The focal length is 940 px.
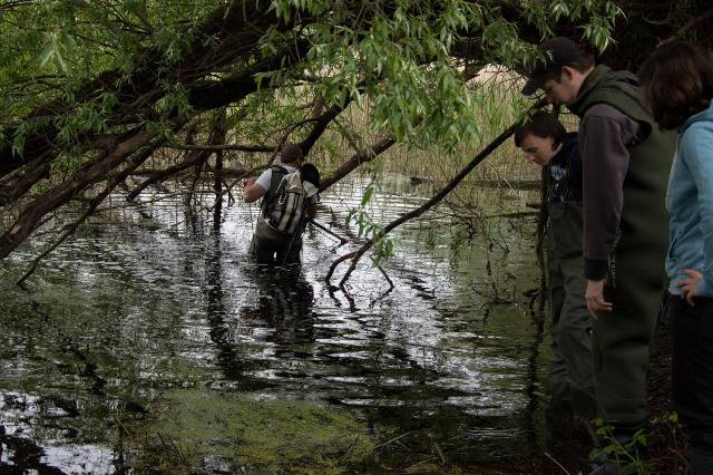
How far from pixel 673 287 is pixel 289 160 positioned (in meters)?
7.25

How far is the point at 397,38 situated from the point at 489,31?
122 centimetres

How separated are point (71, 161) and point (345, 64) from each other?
114 inches

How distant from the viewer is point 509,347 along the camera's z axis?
26.4ft

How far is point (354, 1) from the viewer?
5160 mm

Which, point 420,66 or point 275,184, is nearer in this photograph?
point 420,66

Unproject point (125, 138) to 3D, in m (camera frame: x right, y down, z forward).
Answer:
(-1.78, -0.76, 7.23)

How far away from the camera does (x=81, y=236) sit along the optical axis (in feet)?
44.2

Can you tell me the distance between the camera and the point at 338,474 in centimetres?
504

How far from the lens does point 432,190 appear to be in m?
17.8

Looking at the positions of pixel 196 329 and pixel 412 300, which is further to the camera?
pixel 412 300

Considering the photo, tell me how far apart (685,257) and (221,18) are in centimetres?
418

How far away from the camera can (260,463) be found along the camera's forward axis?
518cm

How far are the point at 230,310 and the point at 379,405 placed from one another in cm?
331

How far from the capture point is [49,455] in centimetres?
527

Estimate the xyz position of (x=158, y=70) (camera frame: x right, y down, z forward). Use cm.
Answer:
(-138, -116, 656)

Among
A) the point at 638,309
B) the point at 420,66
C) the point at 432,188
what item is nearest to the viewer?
the point at 638,309

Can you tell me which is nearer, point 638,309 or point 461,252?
point 638,309

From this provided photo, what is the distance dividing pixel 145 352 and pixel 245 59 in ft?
8.16

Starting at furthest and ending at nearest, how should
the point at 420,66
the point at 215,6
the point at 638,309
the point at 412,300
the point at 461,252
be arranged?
1. the point at 461,252
2. the point at 412,300
3. the point at 215,6
4. the point at 420,66
5. the point at 638,309

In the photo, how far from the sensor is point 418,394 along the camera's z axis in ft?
21.8

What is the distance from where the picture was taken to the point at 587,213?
4.28 m

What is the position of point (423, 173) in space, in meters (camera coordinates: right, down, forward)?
(1.40, -1.33, 19.53)
